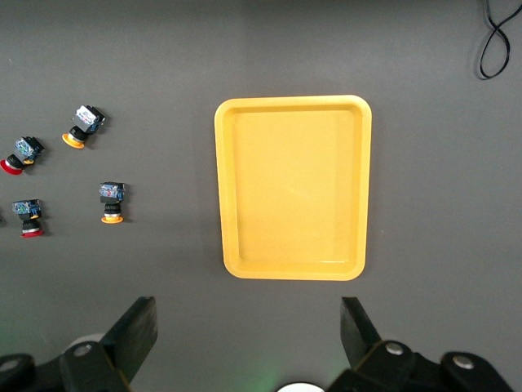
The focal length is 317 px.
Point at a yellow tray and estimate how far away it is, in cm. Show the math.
Location: (293, 187)
Edge pixels: (293, 97), (293, 279)
Span in the image = 279 − 97 = 182 px
Real span ≈ 33.5 cm
Distance = focal length × real span ÷ span in the image = 317 × 33.5 ÷ 182 = 58.3 cm
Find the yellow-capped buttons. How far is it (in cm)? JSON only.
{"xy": [83, 124], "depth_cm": 57.9}
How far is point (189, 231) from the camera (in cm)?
63.4
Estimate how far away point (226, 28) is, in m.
0.536
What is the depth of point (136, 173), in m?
0.618
